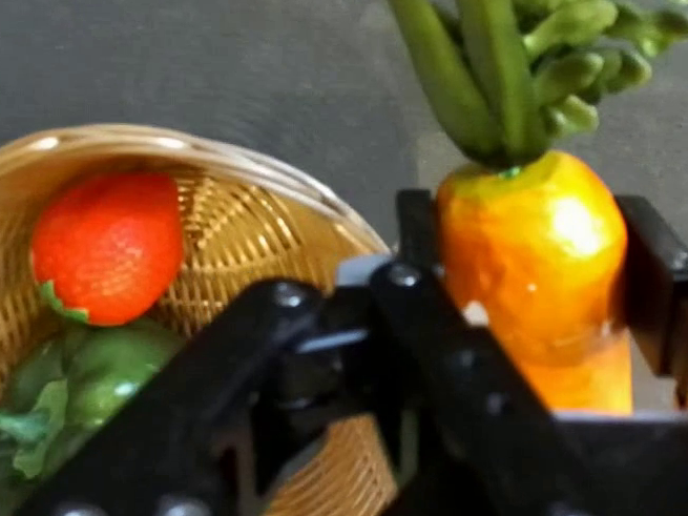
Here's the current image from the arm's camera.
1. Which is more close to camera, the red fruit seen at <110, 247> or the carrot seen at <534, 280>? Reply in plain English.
Out of the red fruit seen at <110, 247> and the carrot seen at <534, 280>, closest to the camera is the carrot.
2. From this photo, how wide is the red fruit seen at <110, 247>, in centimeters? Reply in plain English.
The span of the red fruit seen at <110, 247> from edge to edge is 4 centimeters.
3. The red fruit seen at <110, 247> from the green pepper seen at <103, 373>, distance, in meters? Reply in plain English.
The Euclidean distance from the red fruit seen at <110, 247> to the green pepper seen at <103, 373> measures 0.04 meters.
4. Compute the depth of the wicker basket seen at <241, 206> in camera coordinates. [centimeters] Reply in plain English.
In this image, the depth of the wicker basket seen at <241, 206> is roughly 24 centimeters.
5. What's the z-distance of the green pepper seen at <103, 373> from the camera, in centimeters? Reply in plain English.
The distance between the lens and the green pepper seen at <103, 373> is 22 centimeters.
